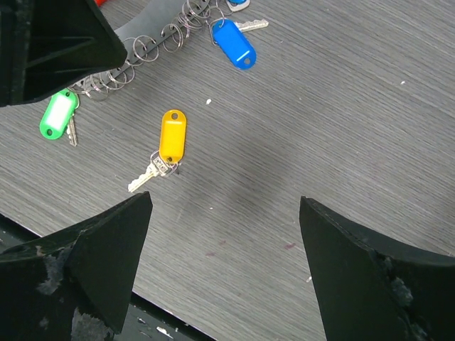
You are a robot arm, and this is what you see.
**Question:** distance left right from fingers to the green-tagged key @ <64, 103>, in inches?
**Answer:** Around 5.8 inches left.

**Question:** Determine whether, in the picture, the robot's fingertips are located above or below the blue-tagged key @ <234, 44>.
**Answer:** In the picture, the robot's fingertips are below the blue-tagged key @ <234, 44>.

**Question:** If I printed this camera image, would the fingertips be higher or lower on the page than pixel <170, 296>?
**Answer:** The fingertips are higher in the camera image.

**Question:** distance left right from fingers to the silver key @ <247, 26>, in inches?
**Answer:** Around 0.7 inches right.

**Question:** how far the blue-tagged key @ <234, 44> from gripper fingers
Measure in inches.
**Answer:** My estimate: 6.3 inches.

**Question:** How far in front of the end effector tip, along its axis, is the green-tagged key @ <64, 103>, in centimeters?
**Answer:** Roughly 12.6 centimeters.

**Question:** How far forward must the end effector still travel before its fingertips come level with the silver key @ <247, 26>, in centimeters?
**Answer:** 17.3 centimeters ahead.

